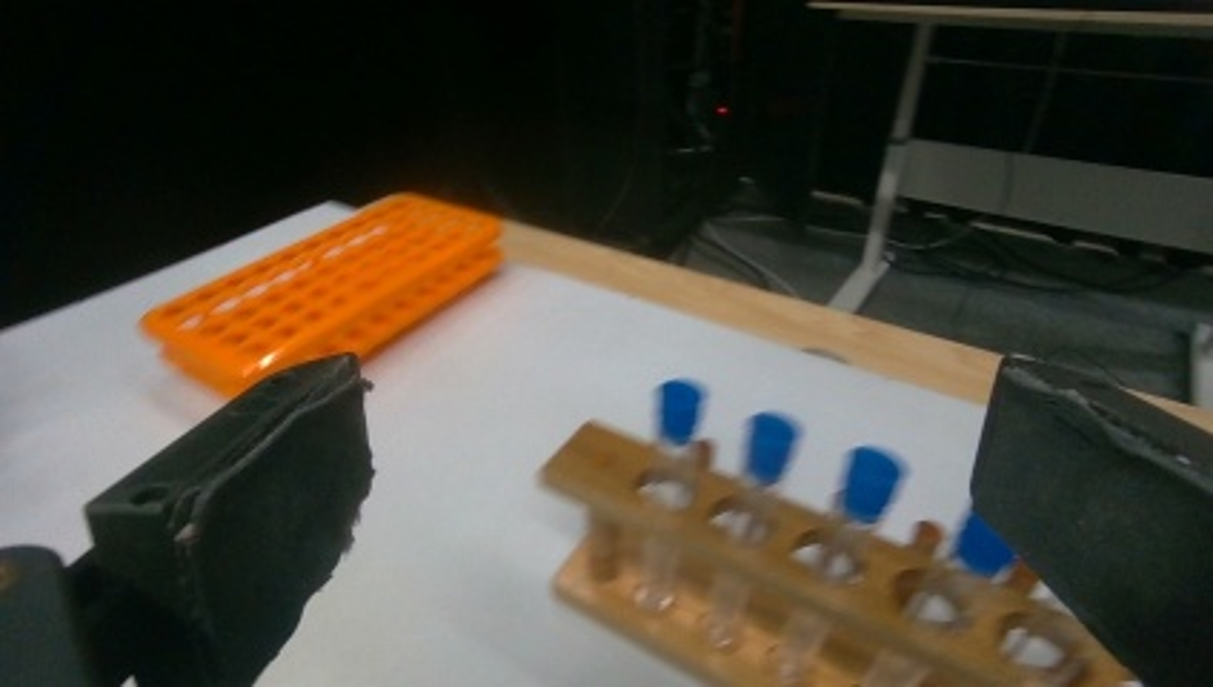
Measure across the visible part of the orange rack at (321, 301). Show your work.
Physical size: about 25.2 cm
Edges: (181, 369), (499, 218)
Apparent size = sqrt((499 - 181)^2 + (369 - 218)^2) = 352 px
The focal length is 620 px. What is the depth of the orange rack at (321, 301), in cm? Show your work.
Distance from the camera = focal length * physical size / apparent size = 620 * 25.2 / 352 = 44.4 cm
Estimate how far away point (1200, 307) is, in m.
1.556
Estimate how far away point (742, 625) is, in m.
0.254
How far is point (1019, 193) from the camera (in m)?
1.448
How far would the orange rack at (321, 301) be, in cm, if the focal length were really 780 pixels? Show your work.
Distance from the camera = focal length * physical size / apparent size = 780 * 25.2 / 352 = 55.8 cm
